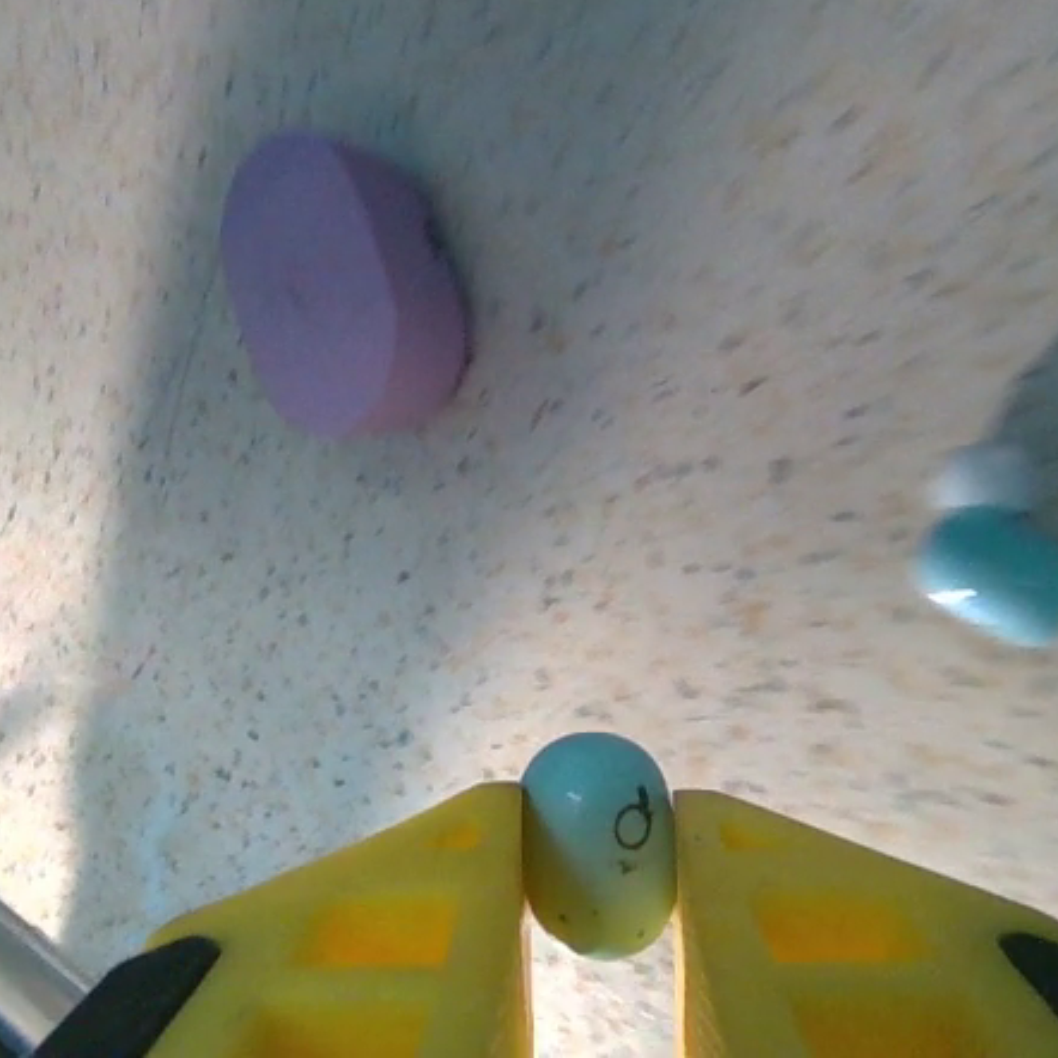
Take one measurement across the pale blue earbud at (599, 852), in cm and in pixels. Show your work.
Real size: about 2.0 cm
Edge pixels: (596, 733), (602, 957)
Apparent size = sqrt((602 - 596)^2 + (957 - 733)^2) = 224 px
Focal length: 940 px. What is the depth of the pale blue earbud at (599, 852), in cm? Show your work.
Depth = focal length * real size / apparent size = 940 * 2.0 / 224 = 8.4 cm
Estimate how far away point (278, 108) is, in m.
0.208
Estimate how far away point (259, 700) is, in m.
0.228
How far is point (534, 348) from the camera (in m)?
0.174
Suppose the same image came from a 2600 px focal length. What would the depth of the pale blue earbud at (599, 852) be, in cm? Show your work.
Depth = focal length * real size / apparent size = 2600 * 2.0 / 224 = 23.2 cm
